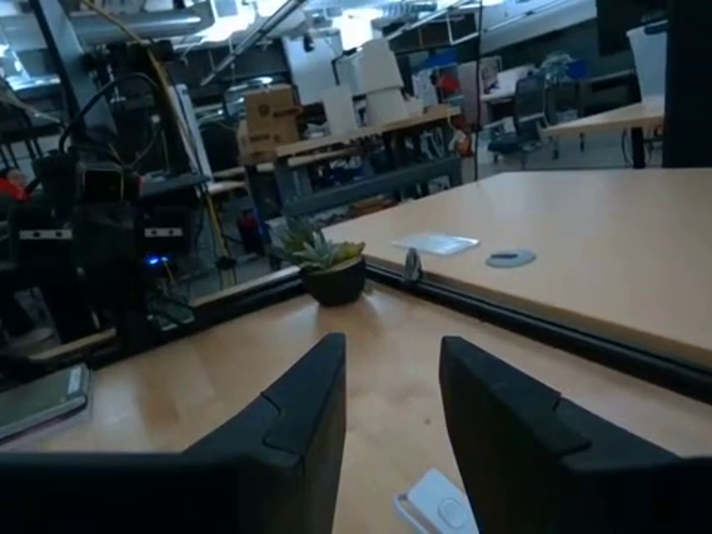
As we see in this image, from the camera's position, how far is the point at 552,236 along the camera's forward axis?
0.81 metres

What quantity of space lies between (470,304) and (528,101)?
477.1 cm

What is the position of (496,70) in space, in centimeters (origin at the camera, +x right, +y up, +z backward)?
(155.7, 218.6, -539.3)

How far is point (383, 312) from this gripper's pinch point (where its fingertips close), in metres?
0.55

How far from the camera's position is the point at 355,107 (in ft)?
8.16

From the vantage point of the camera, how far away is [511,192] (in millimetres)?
1221

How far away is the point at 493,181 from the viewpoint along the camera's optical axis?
1.44 meters

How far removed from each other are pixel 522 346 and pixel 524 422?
1.497ft

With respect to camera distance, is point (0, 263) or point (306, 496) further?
point (0, 263)

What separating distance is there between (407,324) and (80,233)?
1.277ft

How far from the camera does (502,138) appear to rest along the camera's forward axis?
4818mm

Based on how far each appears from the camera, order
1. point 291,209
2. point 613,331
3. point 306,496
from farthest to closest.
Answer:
point 291,209 > point 613,331 > point 306,496

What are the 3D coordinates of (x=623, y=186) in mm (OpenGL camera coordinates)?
(572, 173, -1037)

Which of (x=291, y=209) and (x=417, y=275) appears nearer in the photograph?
(x=417, y=275)

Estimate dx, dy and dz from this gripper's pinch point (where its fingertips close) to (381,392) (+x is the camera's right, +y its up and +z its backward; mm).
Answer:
(16, -102, -357)

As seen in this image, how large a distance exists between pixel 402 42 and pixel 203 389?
5573mm

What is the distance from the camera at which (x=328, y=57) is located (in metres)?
5.37

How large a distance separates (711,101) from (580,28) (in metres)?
4.35

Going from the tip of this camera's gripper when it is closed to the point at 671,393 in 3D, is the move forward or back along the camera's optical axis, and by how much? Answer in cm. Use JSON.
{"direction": "forward", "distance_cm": 26.5}

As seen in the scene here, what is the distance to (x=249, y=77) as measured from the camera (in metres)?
5.23

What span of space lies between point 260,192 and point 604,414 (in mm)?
2472

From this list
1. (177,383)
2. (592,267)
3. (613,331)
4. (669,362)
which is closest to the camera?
(669,362)

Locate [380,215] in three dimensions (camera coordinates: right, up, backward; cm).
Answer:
(6.5, 13.7, -129.9)

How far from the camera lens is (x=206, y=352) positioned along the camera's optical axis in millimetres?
648

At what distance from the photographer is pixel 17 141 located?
4.34 meters

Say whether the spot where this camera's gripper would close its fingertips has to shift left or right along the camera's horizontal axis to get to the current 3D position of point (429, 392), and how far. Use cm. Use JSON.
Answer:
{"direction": "right", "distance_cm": 5.9}

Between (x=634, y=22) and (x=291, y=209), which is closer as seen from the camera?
(x=634, y=22)
